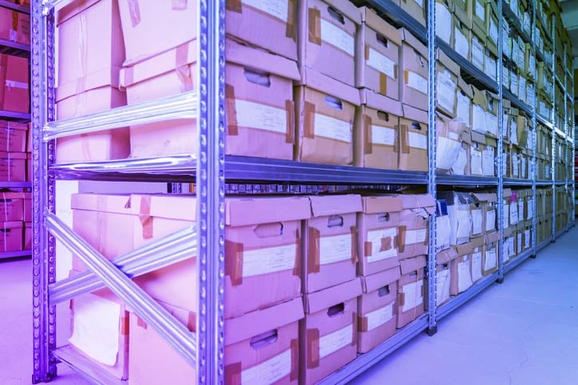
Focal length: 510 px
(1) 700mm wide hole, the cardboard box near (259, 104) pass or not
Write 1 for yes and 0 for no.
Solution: 1
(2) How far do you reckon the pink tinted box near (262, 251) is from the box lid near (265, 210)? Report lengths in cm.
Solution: 10.6cm
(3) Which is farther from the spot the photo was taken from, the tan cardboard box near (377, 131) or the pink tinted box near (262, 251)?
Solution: the tan cardboard box
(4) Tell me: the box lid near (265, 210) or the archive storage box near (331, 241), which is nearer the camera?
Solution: the box lid
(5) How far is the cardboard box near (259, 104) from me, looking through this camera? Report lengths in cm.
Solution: 127.6cm
